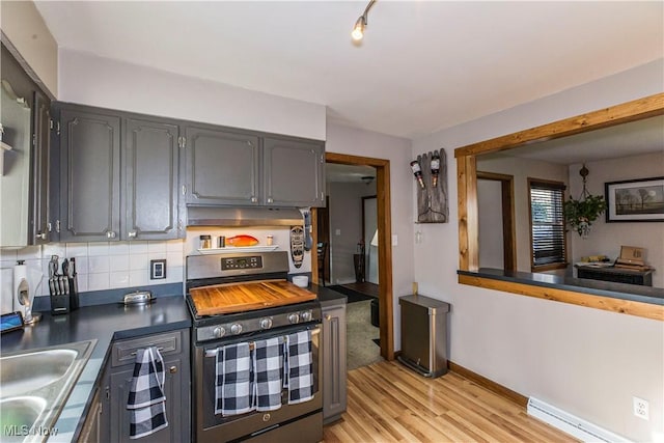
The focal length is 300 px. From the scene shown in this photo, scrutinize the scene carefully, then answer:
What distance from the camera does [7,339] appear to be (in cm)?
141

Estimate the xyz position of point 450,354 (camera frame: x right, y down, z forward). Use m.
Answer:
(1.22, 1.36, 3.12)

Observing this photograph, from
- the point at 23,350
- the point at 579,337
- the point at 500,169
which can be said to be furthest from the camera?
the point at 500,169

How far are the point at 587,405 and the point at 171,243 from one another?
319 centimetres

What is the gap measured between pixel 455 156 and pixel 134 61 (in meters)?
2.76

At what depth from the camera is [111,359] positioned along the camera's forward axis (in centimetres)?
154

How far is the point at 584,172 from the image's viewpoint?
14.9 feet

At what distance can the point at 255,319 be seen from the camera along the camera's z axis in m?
1.85

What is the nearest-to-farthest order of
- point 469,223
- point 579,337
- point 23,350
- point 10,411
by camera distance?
point 10,411 → point 23,350 → point 579,337 → point 469,223

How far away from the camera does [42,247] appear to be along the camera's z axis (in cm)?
186

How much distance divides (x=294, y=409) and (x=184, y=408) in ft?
2.16

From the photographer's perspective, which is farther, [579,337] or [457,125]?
[457,125]

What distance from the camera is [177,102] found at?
6.65 feet

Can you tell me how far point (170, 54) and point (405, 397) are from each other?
3089mm

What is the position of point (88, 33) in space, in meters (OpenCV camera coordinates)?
(-1.30, -1.00, 1.62)

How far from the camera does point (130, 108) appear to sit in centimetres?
189

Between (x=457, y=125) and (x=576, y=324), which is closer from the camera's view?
(x=576, y=324)

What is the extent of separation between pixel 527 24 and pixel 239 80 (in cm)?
173

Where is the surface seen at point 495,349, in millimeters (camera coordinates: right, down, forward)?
(1469, 1147, 2730)

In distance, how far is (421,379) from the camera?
116 inches

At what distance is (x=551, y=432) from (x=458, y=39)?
8.80 ft

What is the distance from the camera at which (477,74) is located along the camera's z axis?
6.72 feet

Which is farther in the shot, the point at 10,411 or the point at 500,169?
the point at 500,169
